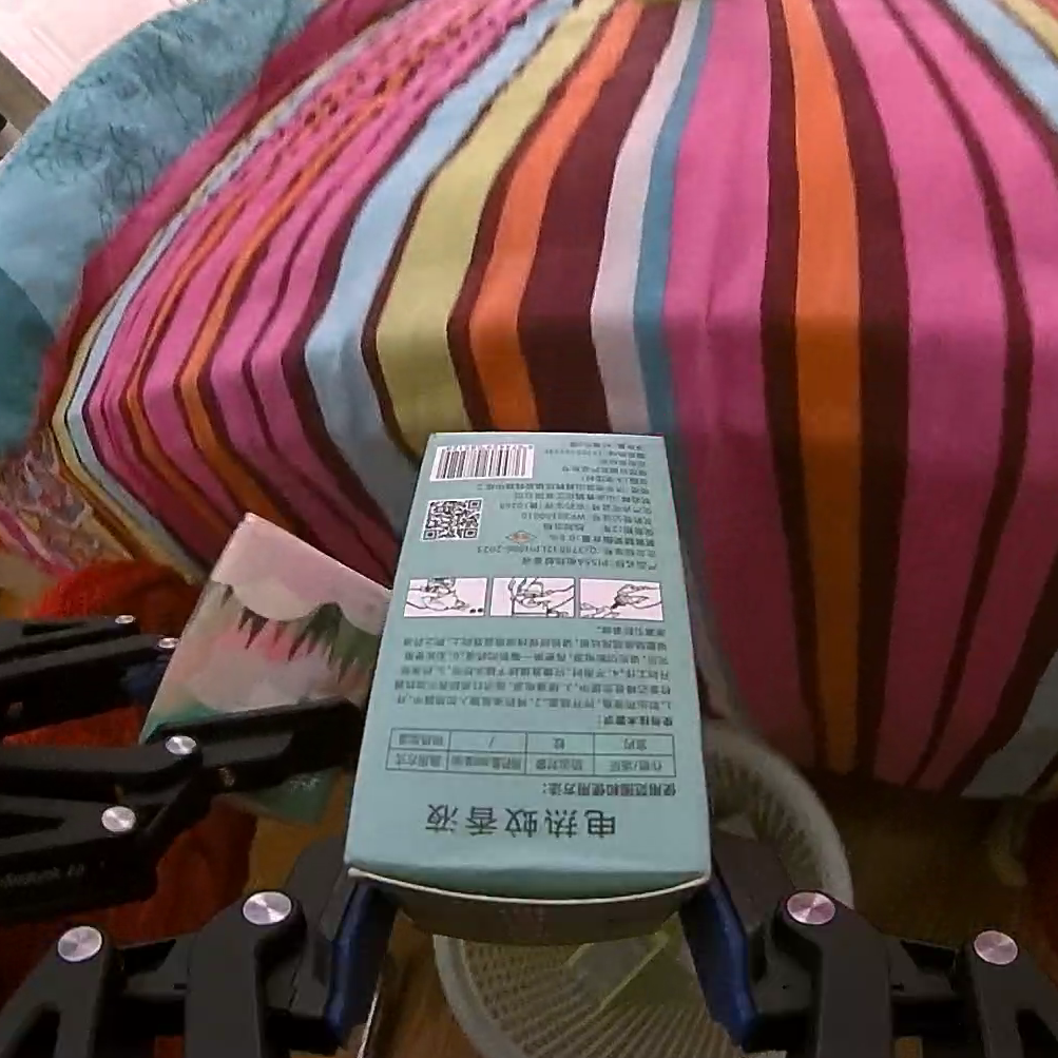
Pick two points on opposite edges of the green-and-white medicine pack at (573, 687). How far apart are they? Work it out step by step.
True size ≈ 4.5 cm
Endpoints: (372, 687), (695, 687)
Size in pixels = 695 − 372 = 323 px
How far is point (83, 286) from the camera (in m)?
0.355
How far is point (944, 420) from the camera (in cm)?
13.1
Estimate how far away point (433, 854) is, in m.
0.075
